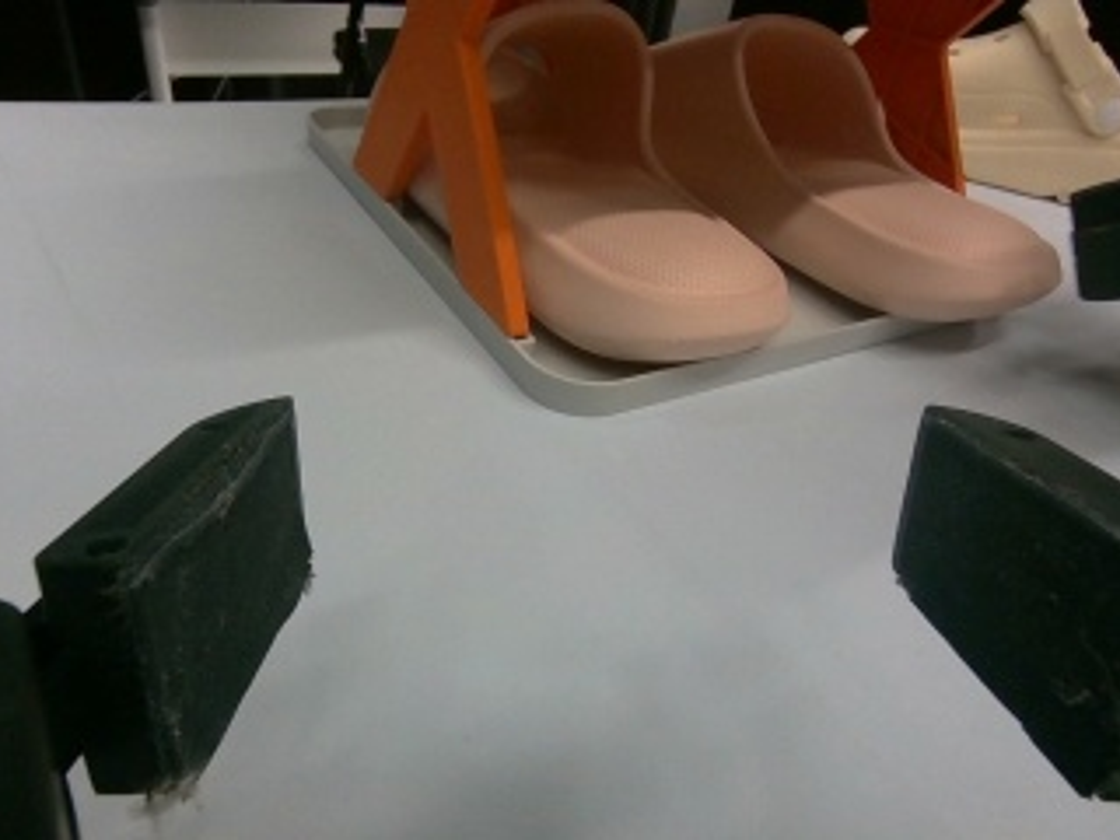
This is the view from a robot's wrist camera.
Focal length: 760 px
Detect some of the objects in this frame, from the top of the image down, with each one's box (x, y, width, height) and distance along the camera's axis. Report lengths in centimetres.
1. pink slide sandal: [483, 0, 305, 364], 23.3 cm
2. pink slide sandal: [651, 14, 409, 308], 34.1 cm

